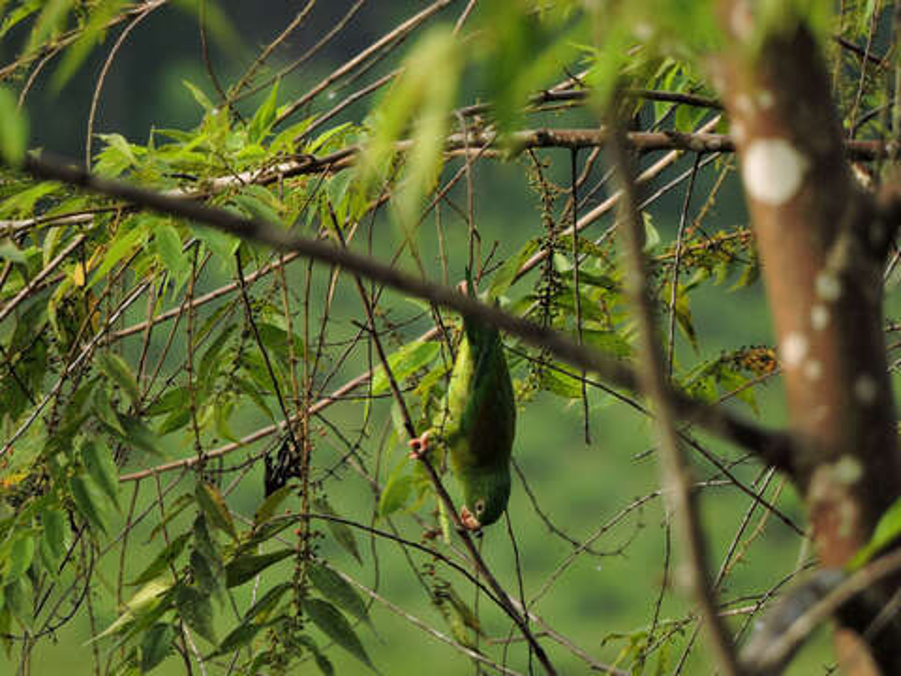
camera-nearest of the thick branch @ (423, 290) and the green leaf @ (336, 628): The thick branch
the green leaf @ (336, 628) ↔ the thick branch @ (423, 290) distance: 58.2 cm
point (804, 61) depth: 99.9 cm
